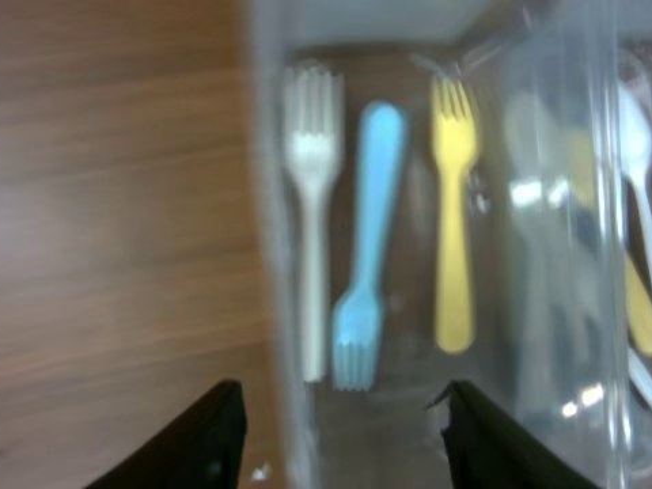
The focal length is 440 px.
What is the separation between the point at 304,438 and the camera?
0.260 m

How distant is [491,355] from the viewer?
10.70 inches

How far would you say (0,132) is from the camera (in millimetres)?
232

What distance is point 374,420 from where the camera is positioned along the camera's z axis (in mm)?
265

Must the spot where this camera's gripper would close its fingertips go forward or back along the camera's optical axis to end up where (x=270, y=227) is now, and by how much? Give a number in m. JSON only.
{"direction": "forward", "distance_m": 0.156}

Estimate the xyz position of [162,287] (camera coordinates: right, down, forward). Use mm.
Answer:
(-89, 23, 246)

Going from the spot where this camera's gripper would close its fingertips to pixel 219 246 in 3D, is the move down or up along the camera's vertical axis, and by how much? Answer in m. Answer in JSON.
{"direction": "up", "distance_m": 0.033}

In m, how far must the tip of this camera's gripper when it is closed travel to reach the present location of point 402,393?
0.185

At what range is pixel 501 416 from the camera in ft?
0.243

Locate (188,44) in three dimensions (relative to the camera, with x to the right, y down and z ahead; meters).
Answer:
(-0.074, -0.108, 0.240)

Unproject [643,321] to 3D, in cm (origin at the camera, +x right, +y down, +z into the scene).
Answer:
(21.4, 5.2, 28.3)

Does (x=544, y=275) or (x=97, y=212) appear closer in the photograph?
(x=97, y=212)

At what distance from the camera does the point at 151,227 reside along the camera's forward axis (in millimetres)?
243

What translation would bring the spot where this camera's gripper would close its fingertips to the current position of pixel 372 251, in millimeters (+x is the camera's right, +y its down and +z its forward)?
(23, -30, 163)

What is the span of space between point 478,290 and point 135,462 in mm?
239

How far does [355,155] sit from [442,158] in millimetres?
52

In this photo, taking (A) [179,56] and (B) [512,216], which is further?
(B) [512,216]

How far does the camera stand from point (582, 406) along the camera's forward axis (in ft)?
0.927

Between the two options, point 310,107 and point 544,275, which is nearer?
point 310,107

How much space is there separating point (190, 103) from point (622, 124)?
26.5 cm

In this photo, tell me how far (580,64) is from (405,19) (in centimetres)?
11.8

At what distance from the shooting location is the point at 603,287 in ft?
0.916

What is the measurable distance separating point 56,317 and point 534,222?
0.280 m

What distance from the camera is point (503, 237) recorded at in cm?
26.8

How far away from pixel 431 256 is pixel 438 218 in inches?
0.91
